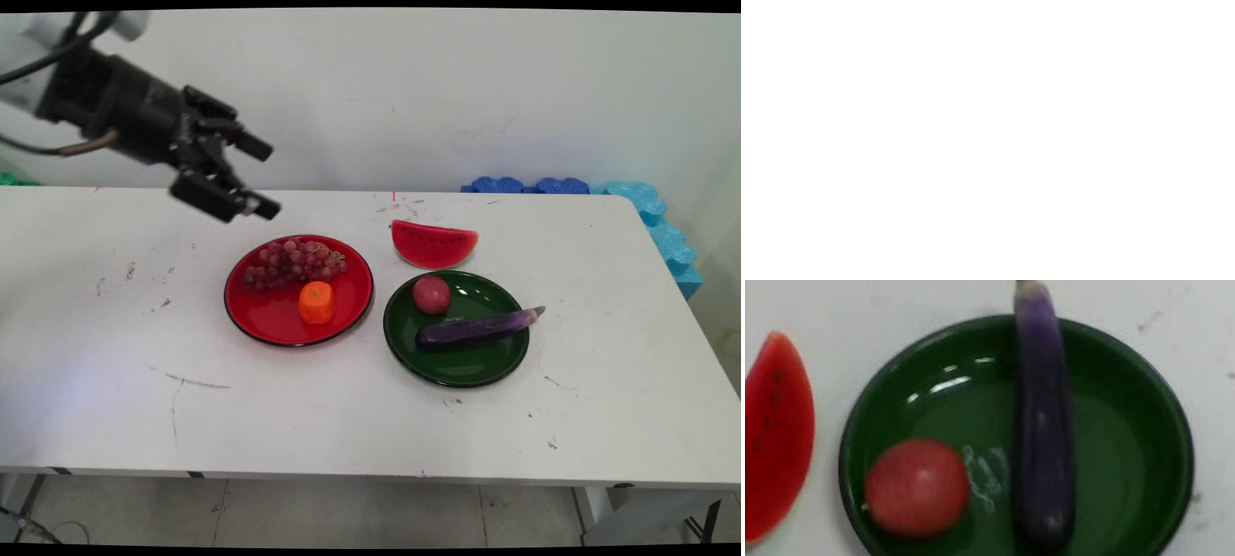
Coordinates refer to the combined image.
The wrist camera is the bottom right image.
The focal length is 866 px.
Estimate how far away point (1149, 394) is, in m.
0.56
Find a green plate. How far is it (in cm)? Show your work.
Location: (1135, 490)
Opposite edges: (838, 466), (1192, 466)
Size in the image = 1192 - 838 = 354 px
Real size ~ 22.0 cm
Distance = focal length * real size / size in the image = 866 * 22.0 / 354 = 53.8 cm
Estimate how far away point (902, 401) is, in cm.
59.8
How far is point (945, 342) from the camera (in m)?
0.60
